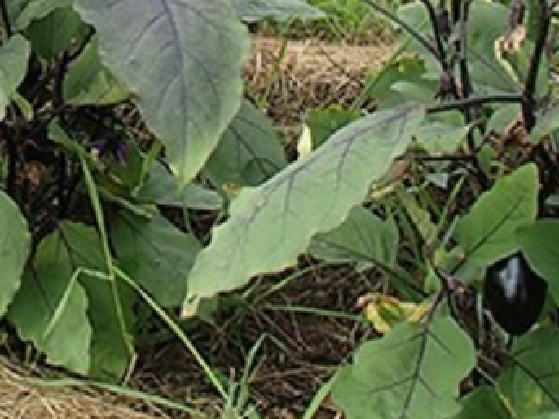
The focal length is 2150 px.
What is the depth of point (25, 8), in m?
2.468
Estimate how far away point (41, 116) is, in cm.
240.2
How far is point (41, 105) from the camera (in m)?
2.445
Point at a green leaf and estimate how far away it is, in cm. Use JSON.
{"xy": [168, 46], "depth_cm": 207.8}
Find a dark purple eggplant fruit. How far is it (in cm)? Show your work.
Pixel: (514, 294)
Edge pixels: (507, 258), (522, 333)
Size in the image = √((522 - 507)² + (333 - 258)²) = 76 px
Actual size ≈ 7.5 cm
Depth = focal length × actual size / size in the image = 2150 × 7.5 / 76 = 212.2 cm
